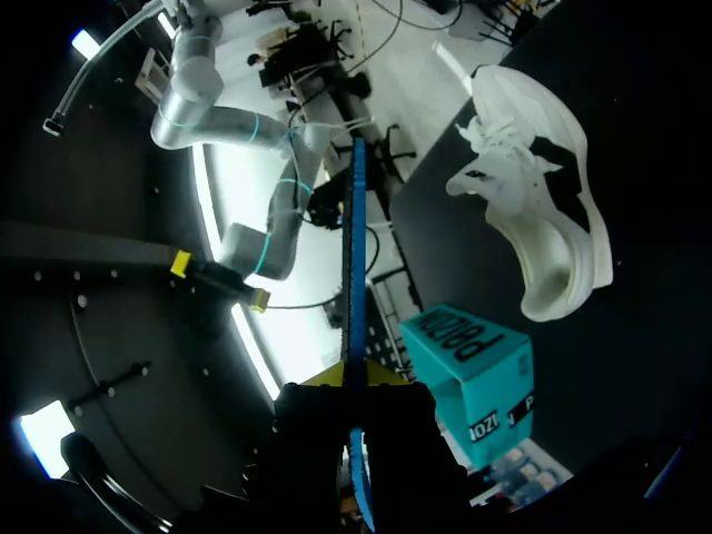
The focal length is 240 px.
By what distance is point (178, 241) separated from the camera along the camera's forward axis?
2642 millimetres

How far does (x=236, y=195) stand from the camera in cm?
310.9

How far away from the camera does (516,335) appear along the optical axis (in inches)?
13.85

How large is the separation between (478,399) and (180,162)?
4252 millimetres

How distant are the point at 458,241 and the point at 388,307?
9.267ft

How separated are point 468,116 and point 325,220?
2.865 metres

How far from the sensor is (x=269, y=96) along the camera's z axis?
3024 millimetres

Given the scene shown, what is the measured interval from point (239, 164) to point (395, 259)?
9.316 feet

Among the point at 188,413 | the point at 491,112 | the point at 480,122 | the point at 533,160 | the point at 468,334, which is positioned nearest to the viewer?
the point at 533,160

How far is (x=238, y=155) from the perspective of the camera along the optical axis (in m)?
3.077

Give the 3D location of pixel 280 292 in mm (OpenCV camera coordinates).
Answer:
(-1073, 267, 3192)

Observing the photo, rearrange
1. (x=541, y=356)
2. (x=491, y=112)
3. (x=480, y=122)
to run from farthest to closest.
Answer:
(x=541, y=356) → (x=480, y=122) → (x=491, y=112)

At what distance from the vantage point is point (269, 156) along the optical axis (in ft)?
10.179

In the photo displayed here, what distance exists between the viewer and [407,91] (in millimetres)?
1510

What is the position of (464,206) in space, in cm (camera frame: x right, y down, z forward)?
(21.0, -13.1, 41.4)

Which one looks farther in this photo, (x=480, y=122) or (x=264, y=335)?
(x=264, y=335)

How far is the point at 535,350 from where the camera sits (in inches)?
12.39

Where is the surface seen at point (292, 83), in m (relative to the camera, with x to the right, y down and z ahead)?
(-1.000, -2.908, 2.644)

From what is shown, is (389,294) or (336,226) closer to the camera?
(336,226)

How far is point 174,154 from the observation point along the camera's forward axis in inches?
101.94

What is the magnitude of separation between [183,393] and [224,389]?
782 mm

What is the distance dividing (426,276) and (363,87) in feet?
8.124

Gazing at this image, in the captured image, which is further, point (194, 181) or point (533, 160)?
point (194, 181)
